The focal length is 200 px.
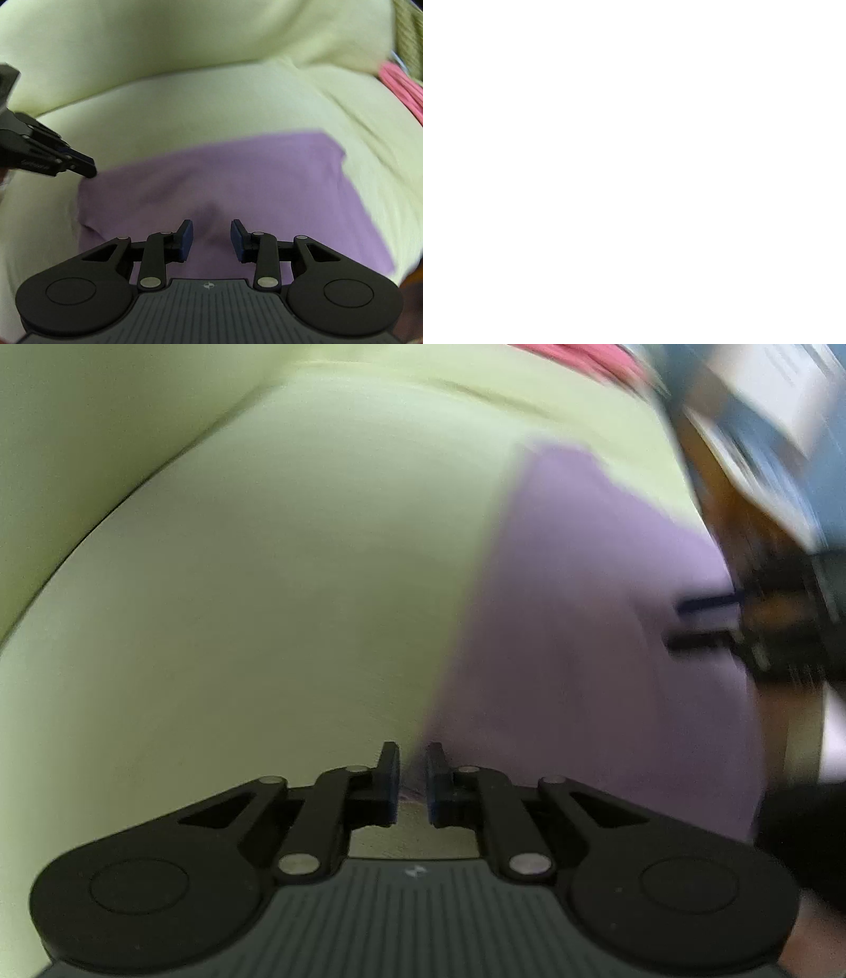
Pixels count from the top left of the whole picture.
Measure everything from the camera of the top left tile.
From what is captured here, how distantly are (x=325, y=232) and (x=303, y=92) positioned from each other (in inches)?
12.71

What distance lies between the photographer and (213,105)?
1.130 ft

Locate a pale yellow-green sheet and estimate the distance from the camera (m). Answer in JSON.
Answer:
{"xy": [211, 100], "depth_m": 0.354}

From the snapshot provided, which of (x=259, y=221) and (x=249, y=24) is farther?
(x=249, y=24)

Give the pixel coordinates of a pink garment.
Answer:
[402,87]

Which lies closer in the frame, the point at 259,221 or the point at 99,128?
the point at 259,221

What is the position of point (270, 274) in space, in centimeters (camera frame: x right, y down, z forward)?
(1.9, 3.2, 6.1)

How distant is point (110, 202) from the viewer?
0.224 m

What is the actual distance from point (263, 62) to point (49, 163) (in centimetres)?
49.3

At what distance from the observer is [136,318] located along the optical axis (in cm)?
3.9

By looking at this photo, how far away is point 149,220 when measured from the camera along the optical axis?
21.1 cm

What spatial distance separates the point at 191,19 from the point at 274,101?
0.235m

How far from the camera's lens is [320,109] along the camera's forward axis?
1.123ft

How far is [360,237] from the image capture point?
193mm

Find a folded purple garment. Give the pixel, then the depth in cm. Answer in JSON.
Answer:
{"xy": [225, 185], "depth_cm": 23.6}

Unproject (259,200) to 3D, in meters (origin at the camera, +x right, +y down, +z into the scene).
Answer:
(0.052, 0.021, 0.226)

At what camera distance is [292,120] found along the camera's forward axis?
317 millimetres

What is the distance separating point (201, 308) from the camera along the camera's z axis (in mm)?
46

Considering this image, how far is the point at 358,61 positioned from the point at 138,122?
64.1 cm

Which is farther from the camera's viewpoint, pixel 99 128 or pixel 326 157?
pixel 99 128
